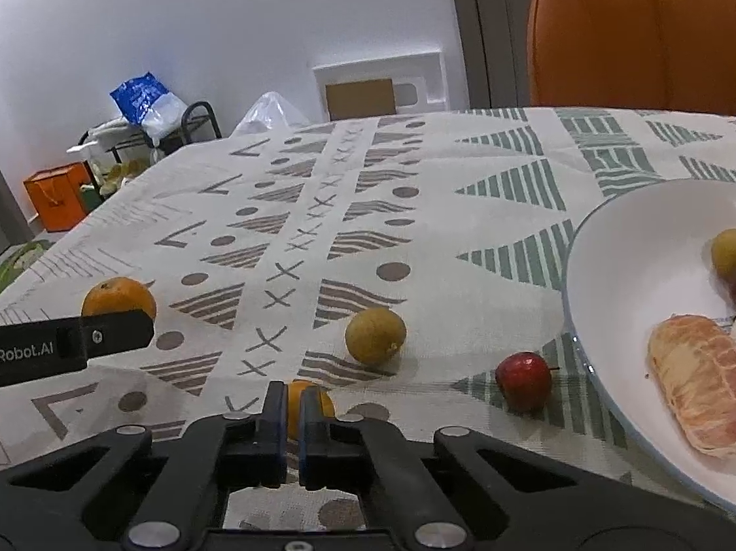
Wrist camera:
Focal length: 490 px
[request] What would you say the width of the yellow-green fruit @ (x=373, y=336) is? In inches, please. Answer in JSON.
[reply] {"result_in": 1.0}
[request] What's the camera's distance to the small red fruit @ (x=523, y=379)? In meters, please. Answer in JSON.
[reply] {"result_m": 0.171}
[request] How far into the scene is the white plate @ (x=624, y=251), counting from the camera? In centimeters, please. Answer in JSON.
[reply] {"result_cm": 19.9}
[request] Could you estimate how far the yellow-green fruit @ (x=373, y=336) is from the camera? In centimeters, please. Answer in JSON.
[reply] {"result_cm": 21.4}
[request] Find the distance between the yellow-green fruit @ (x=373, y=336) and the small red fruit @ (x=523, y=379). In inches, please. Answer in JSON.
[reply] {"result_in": 2.7}
